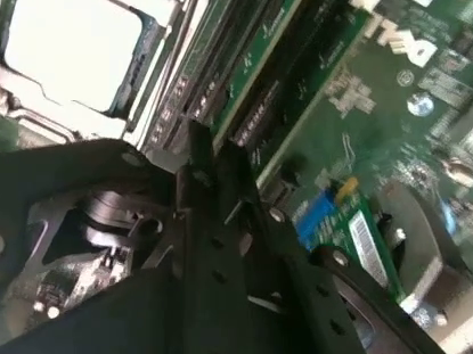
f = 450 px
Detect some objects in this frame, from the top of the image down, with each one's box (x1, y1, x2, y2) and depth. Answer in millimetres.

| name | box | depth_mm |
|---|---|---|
| blue connector | [296, 189, 336, 250] | 178 |
| green circuit board | [311, 191, 405, 302] | 154 |

